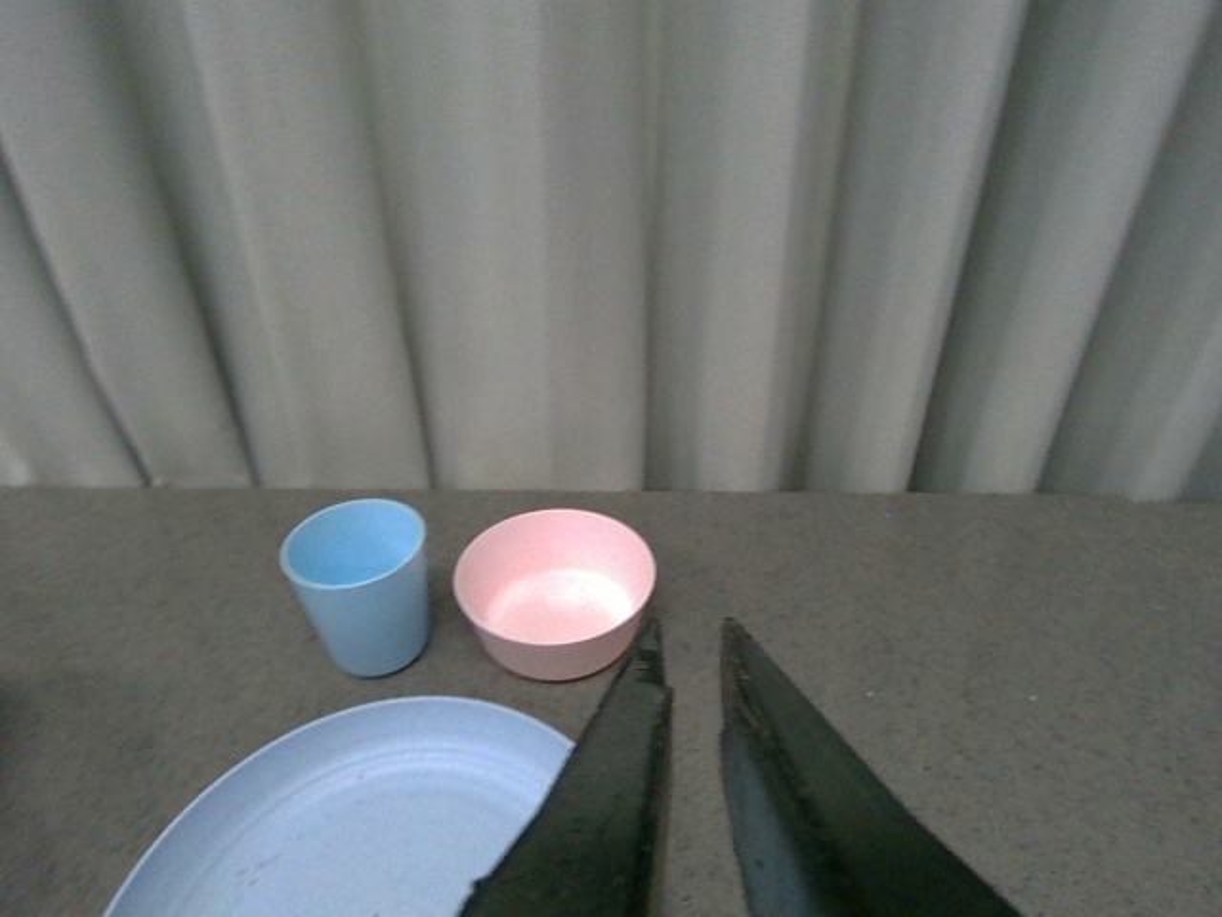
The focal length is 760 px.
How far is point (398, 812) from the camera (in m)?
0.372
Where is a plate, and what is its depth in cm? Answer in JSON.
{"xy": [375, 810], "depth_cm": 37.2}
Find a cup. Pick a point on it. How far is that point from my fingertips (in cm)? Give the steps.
Where the fingertips would meet: at (671, 638), depth ≈ 10.0 cm
Cup: at (354, 564), depth ≈ 46.7 cm
Forward = object depth − fingertip depth = 46.7 − 10.0 = 36.7 cm
Right of the fingertips ≈ -16.6 cm
Down from the fingertips ≈ 3.7 cm
Straight-line distance = √(forward² + right² + down²) = √(36.7² + (-16.6)² + 3.7²) = 40.4 cm
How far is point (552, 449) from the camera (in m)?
0.601
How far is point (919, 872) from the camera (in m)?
0.061
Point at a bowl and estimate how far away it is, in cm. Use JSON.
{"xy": [554, 583], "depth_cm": 51.7}
